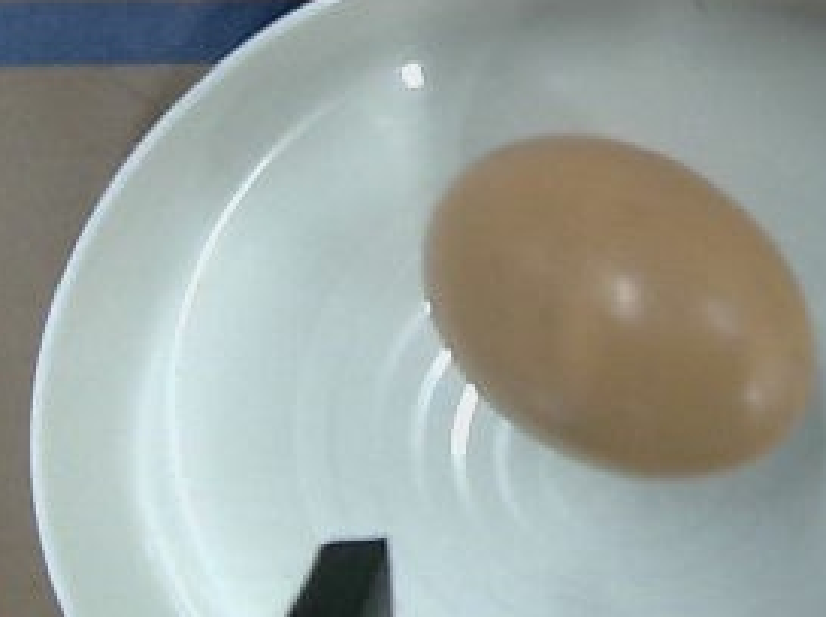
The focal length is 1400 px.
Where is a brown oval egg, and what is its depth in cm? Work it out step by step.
Location: (615, 303)
Edge pixels: (434, 213), (807, 399)
Apparent size = √((807 - 434)² + (399 - 213)²) = 417 px
Physical size ≈ 6.5 cm
Depth = focal length · physical size / apparent size = 1400 · 6.5 / 417 = 21.8 cm
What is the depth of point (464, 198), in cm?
20.6
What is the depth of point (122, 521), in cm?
22.1
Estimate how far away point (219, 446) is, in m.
0.222
